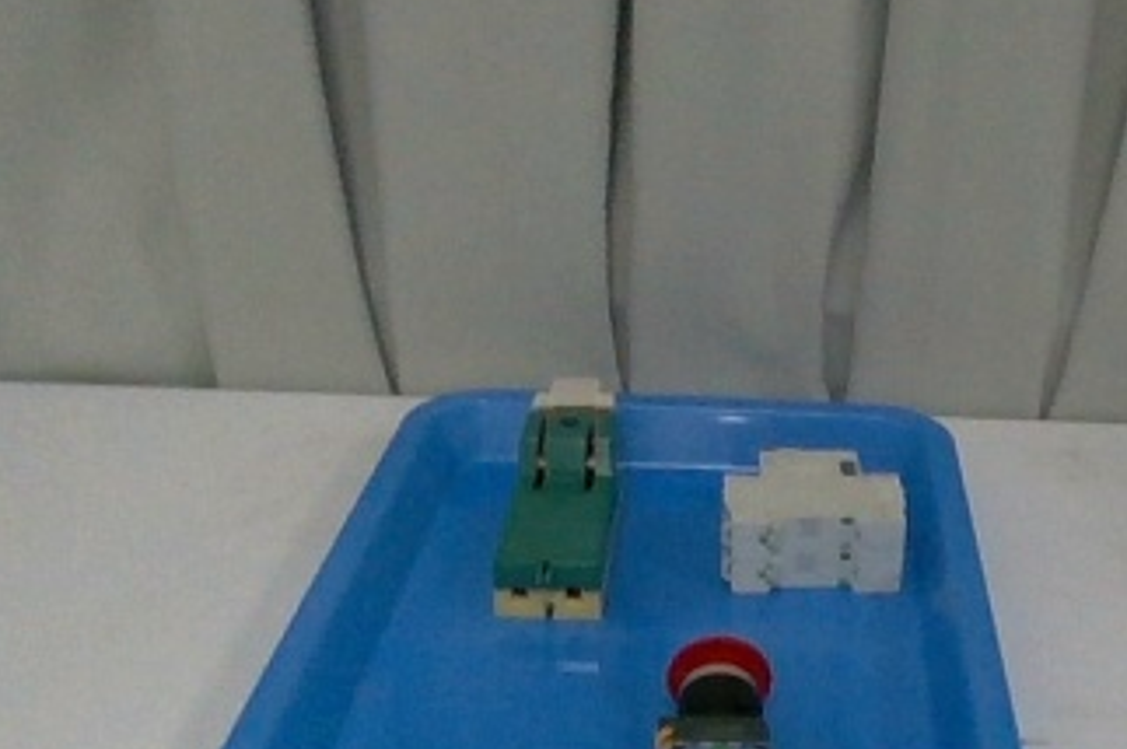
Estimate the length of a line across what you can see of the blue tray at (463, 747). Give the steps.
Actual span ≈ 25.9 cm
Edges: (289, 628), (999, 664)
Apparent span = sqrt((999 - 289)^2 + (664 - 628)^2) = 711 px
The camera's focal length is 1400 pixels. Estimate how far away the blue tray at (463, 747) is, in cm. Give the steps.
Distance from the camera = focal length * actual span / apparent span = 1400 * 25.9 / 711 = 51.0 cm
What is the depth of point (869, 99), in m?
0.65
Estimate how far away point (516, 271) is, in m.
0.69
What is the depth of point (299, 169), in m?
0.66
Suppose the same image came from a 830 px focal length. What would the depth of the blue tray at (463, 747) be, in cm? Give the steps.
Distance from the camera = focal length * actual span / apparent span = 830 * 25.9 / 711 = 30.2 cm
